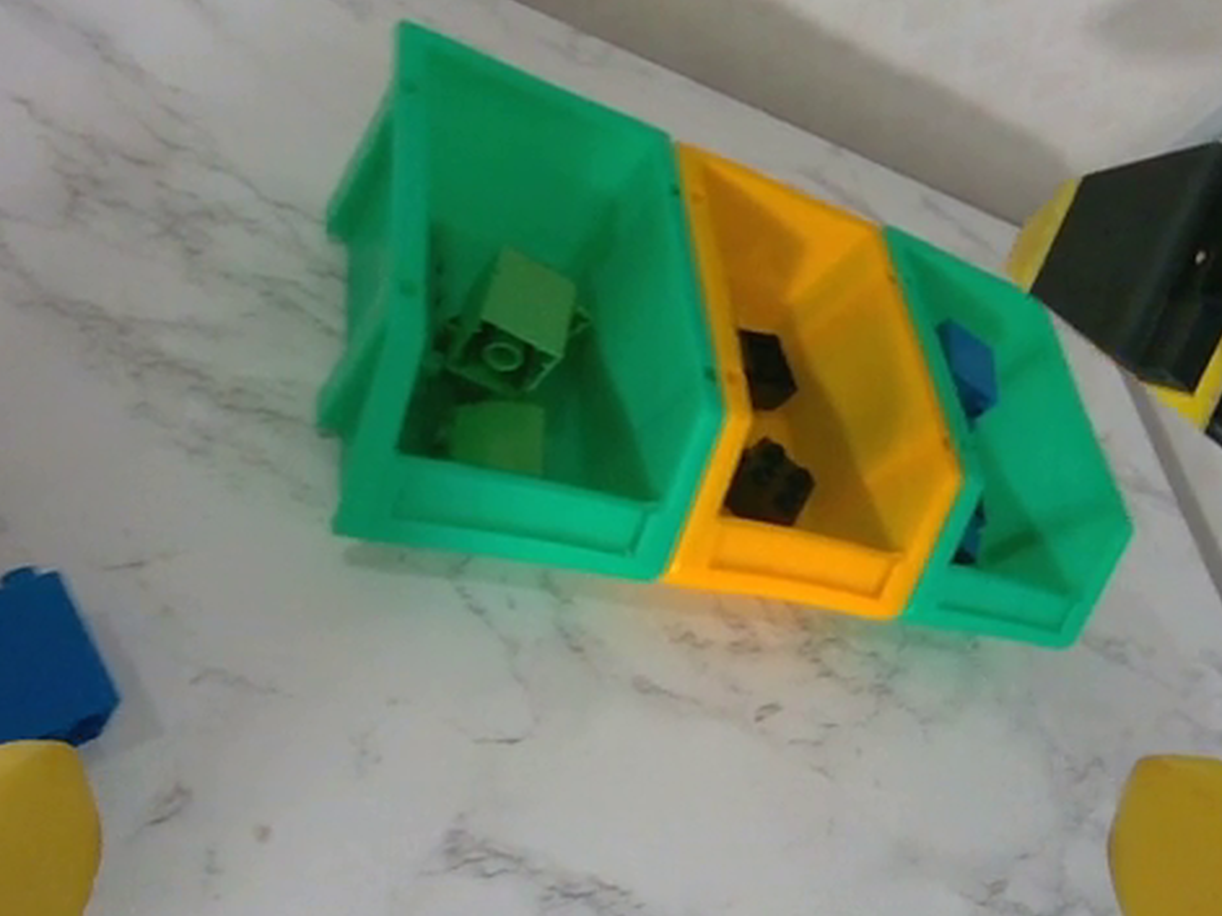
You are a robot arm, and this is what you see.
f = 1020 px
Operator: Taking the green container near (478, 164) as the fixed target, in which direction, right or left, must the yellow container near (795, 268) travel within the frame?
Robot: left
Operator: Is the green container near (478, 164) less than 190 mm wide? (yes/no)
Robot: Yes.
